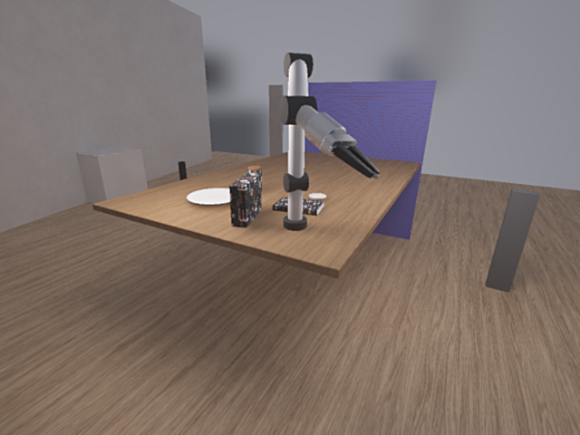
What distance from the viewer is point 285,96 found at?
72.1 centimetres

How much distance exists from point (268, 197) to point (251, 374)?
80.8cm

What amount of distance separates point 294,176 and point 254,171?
50.2 centimetres

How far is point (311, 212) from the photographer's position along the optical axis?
4.149 ft

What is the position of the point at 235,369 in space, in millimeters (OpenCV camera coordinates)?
(-244, 677, 1362)

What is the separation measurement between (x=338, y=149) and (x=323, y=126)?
0.068 meters

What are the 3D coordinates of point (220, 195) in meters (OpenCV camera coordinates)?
(-0.342, -0.109, 1.507)

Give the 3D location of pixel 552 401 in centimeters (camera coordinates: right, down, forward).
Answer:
(105.8, 74.4, 123.2)

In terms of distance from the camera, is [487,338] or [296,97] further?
[487,338]

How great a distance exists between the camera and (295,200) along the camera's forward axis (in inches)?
42.81

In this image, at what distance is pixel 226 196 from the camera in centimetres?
149.5

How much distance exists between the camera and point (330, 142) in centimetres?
64.6

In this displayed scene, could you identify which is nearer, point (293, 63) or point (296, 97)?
point (296, 97)

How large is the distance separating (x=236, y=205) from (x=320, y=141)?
52.0 cm

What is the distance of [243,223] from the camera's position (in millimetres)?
1128

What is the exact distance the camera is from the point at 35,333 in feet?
5.107

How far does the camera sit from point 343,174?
1.997 m

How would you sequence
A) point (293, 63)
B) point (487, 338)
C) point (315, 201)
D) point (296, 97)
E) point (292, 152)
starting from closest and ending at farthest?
point (296, 97)
point (293, 63)
point (292, 152)
point (315, 201)
point (487, 338)

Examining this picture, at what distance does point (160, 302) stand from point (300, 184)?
125.5cm

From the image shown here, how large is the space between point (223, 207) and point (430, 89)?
6.037 ft

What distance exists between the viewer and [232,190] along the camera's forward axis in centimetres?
109.0

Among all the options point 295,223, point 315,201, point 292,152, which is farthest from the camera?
point 315,201

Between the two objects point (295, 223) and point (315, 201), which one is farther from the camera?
point (315, 201)
